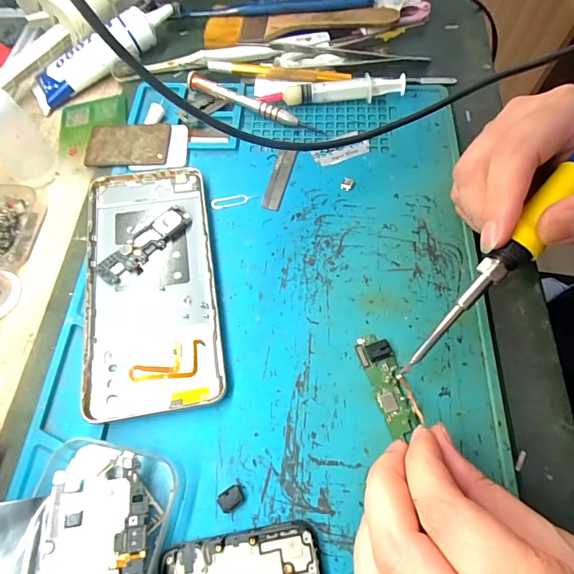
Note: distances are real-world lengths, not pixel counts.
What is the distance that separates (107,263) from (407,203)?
0.199m

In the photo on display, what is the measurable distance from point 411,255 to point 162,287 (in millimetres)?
157

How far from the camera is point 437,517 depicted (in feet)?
0.442

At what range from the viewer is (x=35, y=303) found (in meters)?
0.238

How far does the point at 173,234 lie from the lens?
243 millimetres

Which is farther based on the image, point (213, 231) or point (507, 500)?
point (213, 231)

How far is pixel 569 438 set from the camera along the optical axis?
19.1 cm

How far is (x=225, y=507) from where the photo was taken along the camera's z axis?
18.0cm

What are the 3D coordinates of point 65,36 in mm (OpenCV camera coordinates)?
(-184, -209, 306)

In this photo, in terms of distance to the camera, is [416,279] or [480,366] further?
[416,279]

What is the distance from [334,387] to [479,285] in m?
0.092

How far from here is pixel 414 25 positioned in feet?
1.061

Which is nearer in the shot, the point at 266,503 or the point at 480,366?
the point at 266,503

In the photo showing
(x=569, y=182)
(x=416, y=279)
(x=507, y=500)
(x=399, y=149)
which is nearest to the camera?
(x=507, y=500)

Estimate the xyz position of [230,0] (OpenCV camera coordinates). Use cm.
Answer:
(-5.4, -27.4, 35.5)

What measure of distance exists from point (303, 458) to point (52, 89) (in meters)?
0.337

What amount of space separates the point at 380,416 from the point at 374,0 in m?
0.348

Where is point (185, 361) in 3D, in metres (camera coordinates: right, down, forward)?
(-0.058, 0.043, 0.212)

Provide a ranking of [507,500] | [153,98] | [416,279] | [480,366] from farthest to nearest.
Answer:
[153,98]
[416,279]
[480,366]
[507,500]

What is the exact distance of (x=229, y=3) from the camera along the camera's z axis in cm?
35.1

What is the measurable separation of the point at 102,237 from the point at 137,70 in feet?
0.349

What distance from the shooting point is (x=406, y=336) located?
216 millimetres

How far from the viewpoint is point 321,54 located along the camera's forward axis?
307mm
